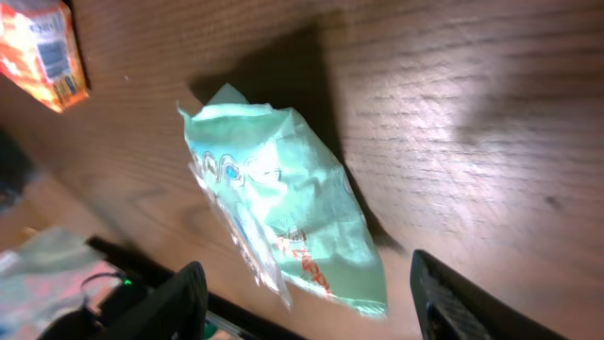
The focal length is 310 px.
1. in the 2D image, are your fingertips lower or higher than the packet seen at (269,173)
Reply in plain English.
In the 2D image, the fingertips appear lower than the packet seen at (269,173).
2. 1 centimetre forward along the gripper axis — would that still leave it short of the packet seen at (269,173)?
Yes
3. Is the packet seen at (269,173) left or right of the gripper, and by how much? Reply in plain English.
To line the gripper up with the packet seen at (269,173), it needs to move 1.1 centimetres left.
